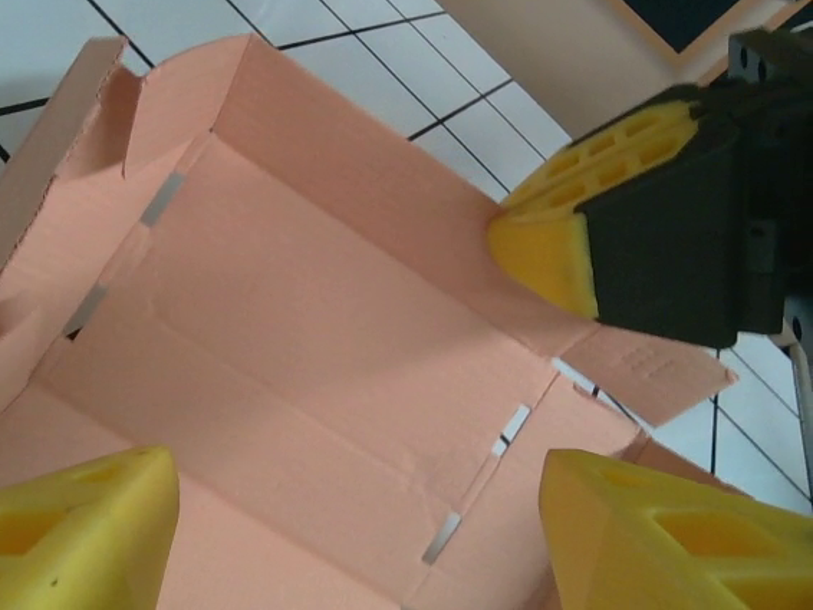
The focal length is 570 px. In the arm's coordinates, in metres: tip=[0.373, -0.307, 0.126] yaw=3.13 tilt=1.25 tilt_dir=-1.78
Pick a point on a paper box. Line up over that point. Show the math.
Paper box: at (306, 323)
Going straight down, the gripper lands at: (155, 606)
Offset right in the image: about 0.016 m
Offset up in the image: about 0.075 m
Image right, in the arm's axes = (cos(yaw), sin(yaw)) = (cos(3.13), sin(3.13)) = (-1.000, 0.012)
Image up, in the arm's axes = (-sin(yaw), cos(yaw)) = (-0.012, -1.000)
Move = offset right * image right + offset up * image up = 0.016 * (-1.000, 0.012) + 0.075 * (-0.012, -1.000) = (-0.017, -0.075) m
Target = tip + move = (0.373, -0.307) + (-0.017, -0.075) = (0.356, -0.382) m
Length of the move = sqrt((-0.017)^2 + (-0.075)^2) = 0.077 m
Lined up before moving (within 0.02 m)? 0.077 >= 0.02, so no
